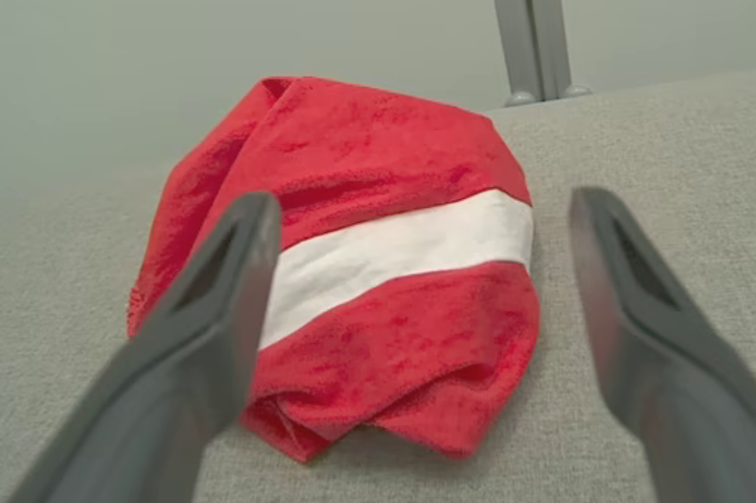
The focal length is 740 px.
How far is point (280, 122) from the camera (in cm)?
32.0
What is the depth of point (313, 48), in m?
0.904
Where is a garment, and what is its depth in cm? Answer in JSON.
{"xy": [401, 315], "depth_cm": 26.5}
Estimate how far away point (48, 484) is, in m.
0.064
